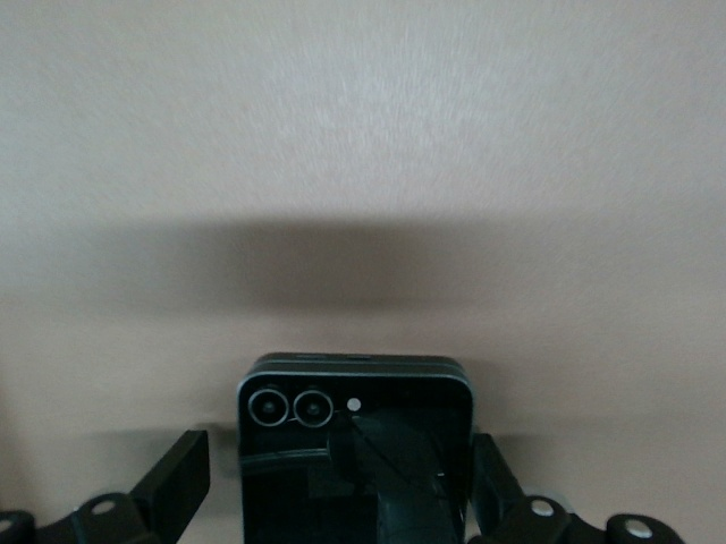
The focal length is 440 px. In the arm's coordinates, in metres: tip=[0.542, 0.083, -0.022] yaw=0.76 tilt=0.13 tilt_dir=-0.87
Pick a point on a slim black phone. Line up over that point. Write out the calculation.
Slim black phone: at (356, 441)
Where the gripper would land: (338, 442)
Offset right in the image ≈ 0.008 m
Offset up in the image ≈ 0.019 m
Image right, in the arm's axes = (cos(yaw), sin(yaw)) = (cos(0.76), sin(0.76)) = (0.725, 0.689)
Image up, in the arm's axes = (-sin(yaw), cos(yaw)) = (-0.689, 0.725)
Move = offset right · image right + offset up · image up = 0.008 · (0.725, 0.689) + 0.019 · (-0.689, 0.725) = (-0.007, 0.019) m
New position = tip + move = (0.542, 0.083) + (-0.007, 0.019) = (0.535, 0.102) m
Distance to move = √((-0.007)² + 0.019²) = 0.02025 m
Already lined up (within 0.02 m)? 0.02025 ≥ 0.02, so no
